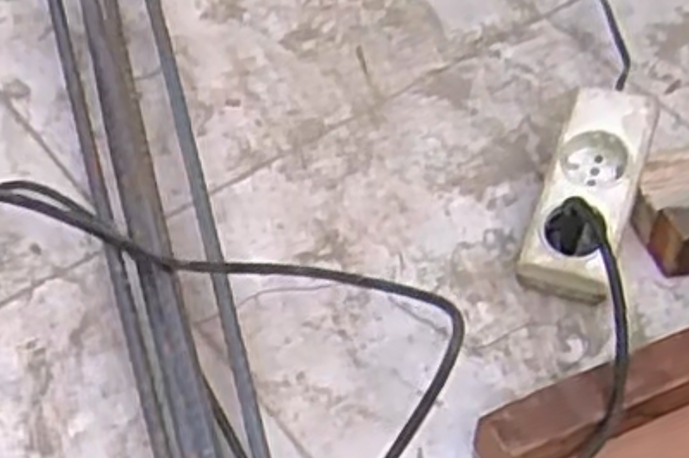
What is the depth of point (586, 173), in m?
0.691
